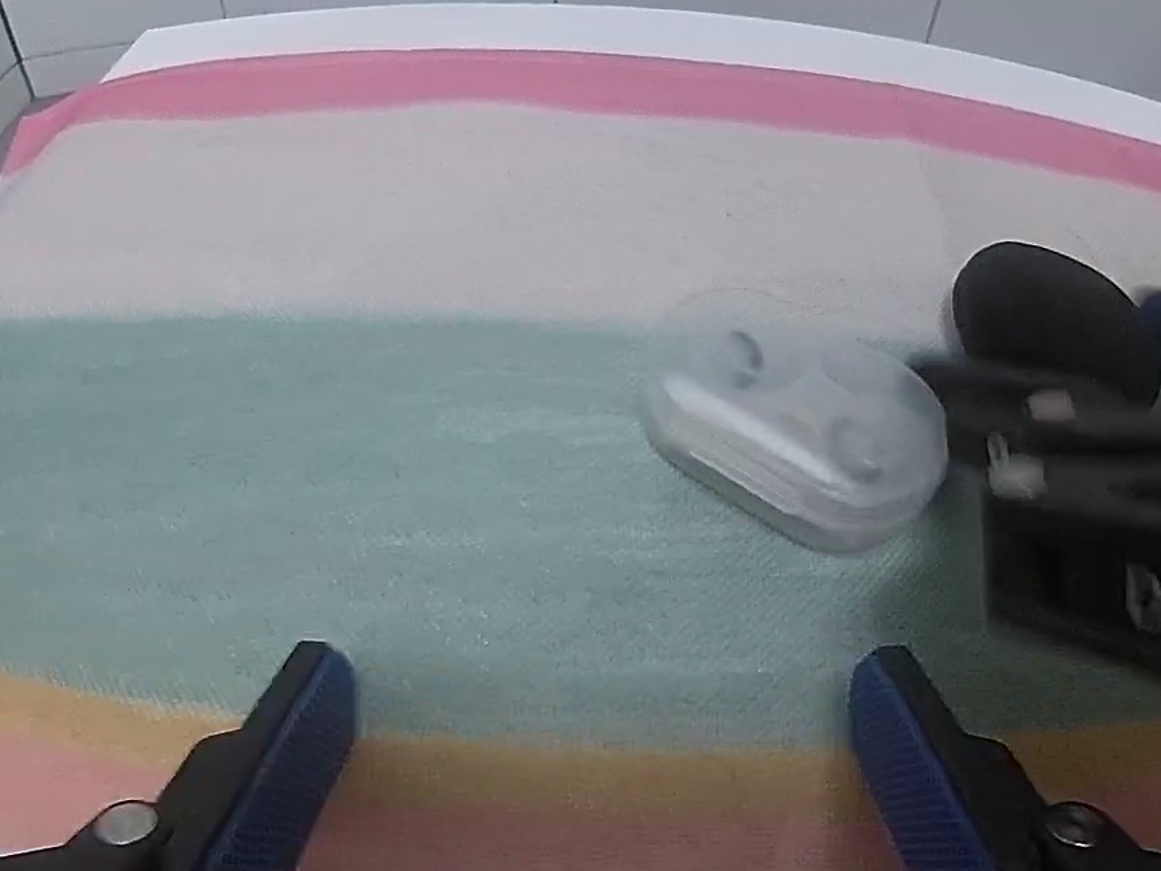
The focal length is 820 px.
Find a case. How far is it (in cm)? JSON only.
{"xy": [793, 437], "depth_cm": 15.0}
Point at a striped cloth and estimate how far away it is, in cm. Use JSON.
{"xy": [338, 477], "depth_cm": 14.2}
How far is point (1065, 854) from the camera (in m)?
0.07
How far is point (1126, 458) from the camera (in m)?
0.09
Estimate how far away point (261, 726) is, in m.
0.09
